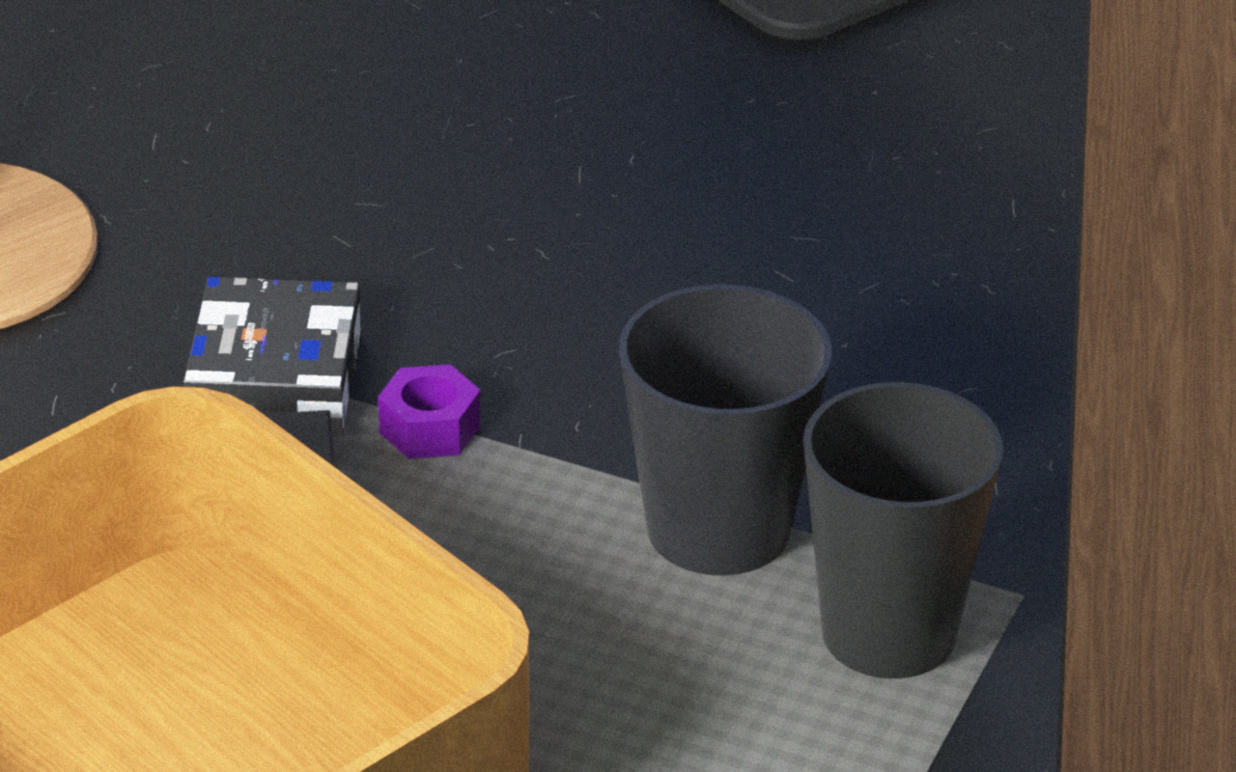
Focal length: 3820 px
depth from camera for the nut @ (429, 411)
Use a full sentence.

Measured from the camera, the nut @ (429, 411) is 165cm away.

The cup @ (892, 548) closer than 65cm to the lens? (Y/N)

N

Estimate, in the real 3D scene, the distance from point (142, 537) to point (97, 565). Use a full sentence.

In the real scene, point (142, 537) and point (97, 565) are separated by 2cm, point to point.

